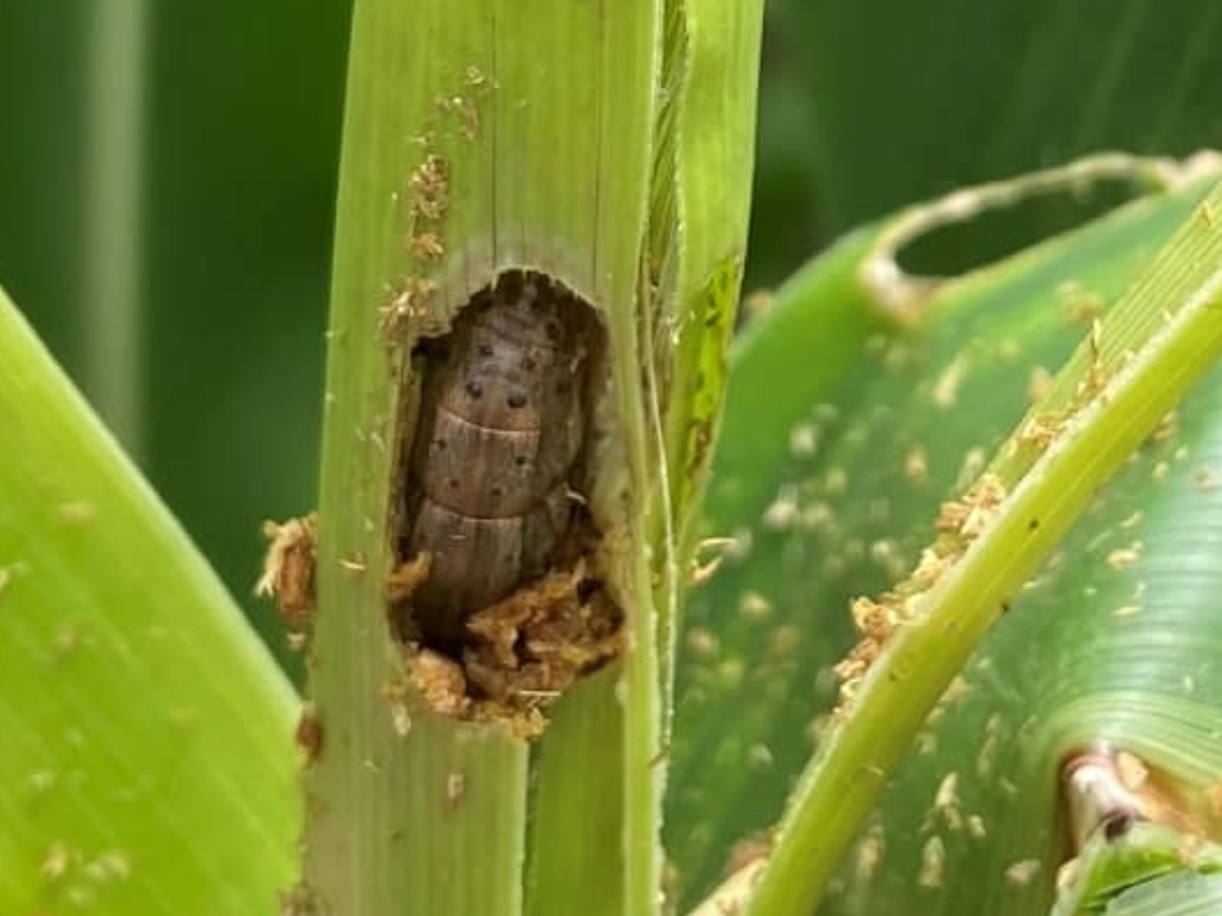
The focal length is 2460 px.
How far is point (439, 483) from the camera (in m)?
0.091
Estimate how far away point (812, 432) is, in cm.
15.0
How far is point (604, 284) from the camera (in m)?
0.088
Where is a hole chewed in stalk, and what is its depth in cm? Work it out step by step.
Location: (504, 504)
Edges: (495, 717), (513, 270)
Size in the image = √((513 - 495)² + (717 - 270)²) = 447 px
Real size ≈ 1.7 cm
Distance from the camera = focal length · real size / size in the image = 2460 · 1.7 / 447 = 9.4 cm
